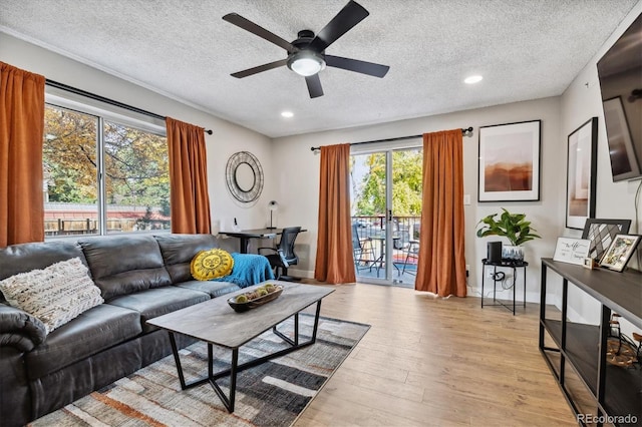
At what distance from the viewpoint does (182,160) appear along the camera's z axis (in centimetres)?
339

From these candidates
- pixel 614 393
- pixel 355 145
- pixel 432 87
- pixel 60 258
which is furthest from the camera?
pixel 355 145

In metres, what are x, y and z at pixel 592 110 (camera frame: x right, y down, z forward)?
(2.40, -0.91, 2.47)

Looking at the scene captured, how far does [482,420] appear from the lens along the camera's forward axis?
1.52m

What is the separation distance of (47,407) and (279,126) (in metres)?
3.97

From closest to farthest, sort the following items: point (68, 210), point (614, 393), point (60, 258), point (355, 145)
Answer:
1. point (614, 393)
2. point (60, 258)
3. point (68, 210)
4. point (355, 145)

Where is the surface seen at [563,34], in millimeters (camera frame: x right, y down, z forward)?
(1846, -1364, 2125)

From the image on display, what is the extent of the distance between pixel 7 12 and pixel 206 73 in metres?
1.33

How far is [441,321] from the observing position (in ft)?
9.50

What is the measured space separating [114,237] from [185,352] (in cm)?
135

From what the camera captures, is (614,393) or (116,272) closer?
(614,393)

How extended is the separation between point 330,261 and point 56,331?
10.9 ft

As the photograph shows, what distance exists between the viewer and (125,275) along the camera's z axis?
2.47 meters

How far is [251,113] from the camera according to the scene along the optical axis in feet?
12.9

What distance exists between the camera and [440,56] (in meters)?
2.44

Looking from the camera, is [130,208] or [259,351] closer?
[259,351]

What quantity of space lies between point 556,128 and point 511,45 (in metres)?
1.70

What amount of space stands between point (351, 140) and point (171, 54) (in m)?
2.77

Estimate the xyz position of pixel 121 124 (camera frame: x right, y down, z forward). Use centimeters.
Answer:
(-216, -96, 303)

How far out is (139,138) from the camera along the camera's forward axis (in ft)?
10.5

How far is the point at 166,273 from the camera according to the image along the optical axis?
2779mm

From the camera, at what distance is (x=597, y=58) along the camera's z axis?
2350 millimetres
